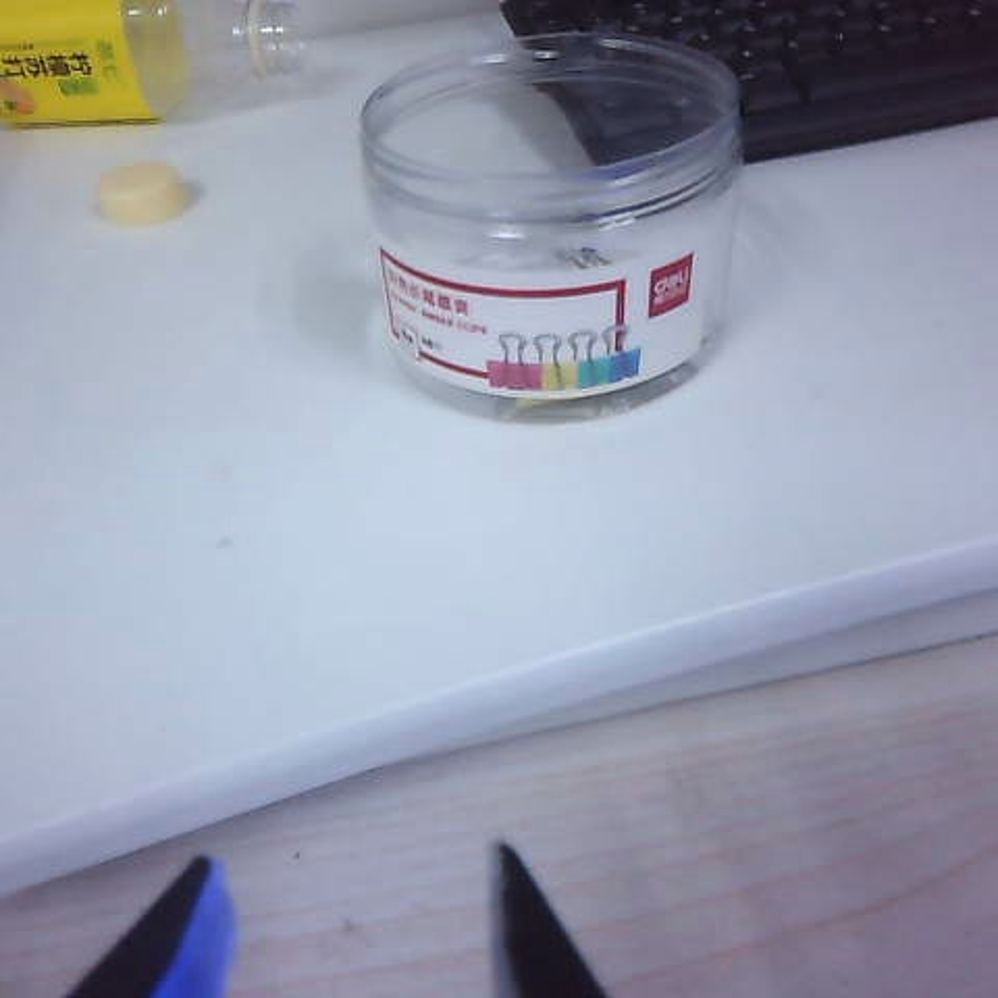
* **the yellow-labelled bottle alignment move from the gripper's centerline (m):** 0.160 to the left, then 0.050 up
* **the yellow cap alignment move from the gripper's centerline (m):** 0.112 to the left, then 0.006 up
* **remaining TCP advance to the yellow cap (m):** 0.314
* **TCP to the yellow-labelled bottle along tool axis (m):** 0.404
